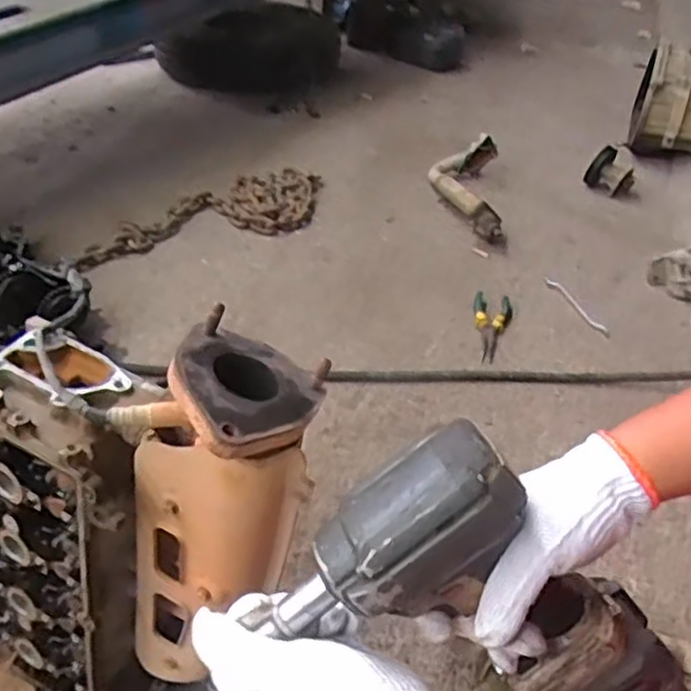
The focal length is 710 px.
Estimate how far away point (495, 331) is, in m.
1.268
